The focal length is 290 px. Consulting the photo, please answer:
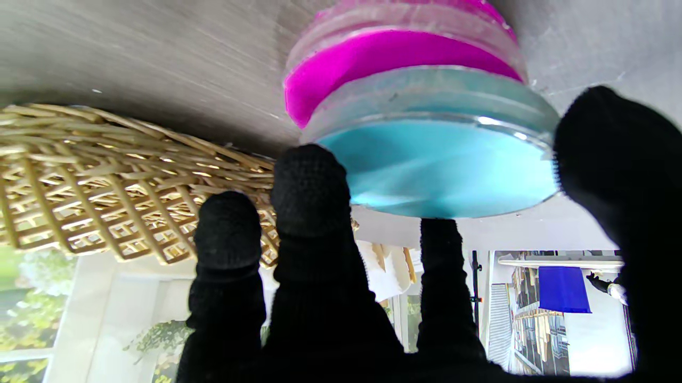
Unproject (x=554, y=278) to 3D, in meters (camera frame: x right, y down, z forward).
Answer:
(1.285, 0.560, 1.794)

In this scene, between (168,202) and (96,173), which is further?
(168,202)

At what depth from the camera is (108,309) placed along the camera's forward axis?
1.430 feet

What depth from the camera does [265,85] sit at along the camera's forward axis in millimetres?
127

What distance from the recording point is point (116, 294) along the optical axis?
0.446 meters

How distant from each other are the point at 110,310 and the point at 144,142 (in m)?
0.431

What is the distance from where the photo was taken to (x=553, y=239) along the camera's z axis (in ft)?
1.713

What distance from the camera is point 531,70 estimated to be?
110 millimetres

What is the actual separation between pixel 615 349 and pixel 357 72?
335.9 cm

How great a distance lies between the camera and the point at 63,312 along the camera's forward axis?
1.319ft

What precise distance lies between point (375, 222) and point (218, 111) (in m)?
0.335

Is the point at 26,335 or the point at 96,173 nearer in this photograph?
the point at 96,173

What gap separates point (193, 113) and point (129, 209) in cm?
5.7

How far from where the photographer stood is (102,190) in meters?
0.134

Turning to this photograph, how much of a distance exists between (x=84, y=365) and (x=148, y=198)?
448 millimetres

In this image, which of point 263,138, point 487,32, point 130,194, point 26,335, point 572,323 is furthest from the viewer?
point 572,323

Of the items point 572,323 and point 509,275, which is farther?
point 572,323

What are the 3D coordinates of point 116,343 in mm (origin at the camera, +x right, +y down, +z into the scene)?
(-348, 233, 432)

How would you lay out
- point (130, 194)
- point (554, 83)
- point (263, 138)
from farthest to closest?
1. point (263, 138)
2. point (130, 194)
3. point (554, 83)

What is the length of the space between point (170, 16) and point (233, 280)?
0.288 feet

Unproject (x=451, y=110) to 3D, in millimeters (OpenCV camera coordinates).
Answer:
(24, -18, 68)

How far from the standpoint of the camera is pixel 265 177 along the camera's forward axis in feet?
0.666

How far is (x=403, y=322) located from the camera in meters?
1.084
